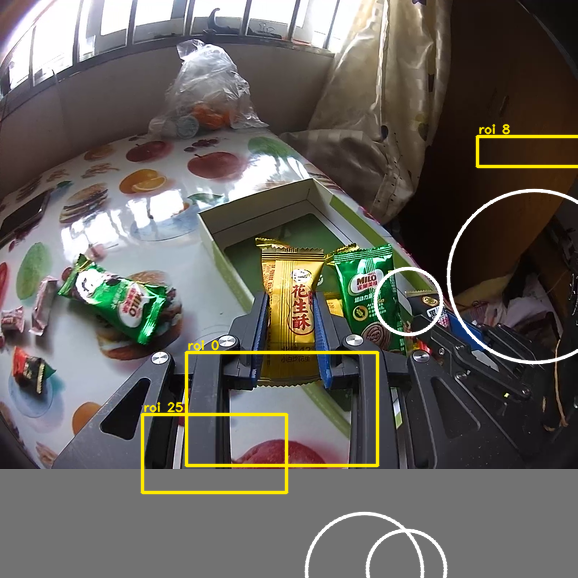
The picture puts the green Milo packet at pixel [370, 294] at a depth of seventeen centimetres.
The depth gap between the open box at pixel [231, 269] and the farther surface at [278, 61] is twenty-nine centimetres.
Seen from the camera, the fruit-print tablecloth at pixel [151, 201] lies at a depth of twenty-four centimetres.
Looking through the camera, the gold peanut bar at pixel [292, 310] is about eleven centimetres away.
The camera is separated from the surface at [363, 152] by fifty-four centimetres.
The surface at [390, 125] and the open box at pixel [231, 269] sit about fifty-four centimetres from each other.
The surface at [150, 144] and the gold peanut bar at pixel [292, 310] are forty-two centimetres apart.
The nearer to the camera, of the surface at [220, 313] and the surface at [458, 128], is the surface at [220, 313].
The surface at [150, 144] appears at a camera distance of thirty-four centimetres.
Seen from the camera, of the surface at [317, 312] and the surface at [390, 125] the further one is the surface at [390, 125].
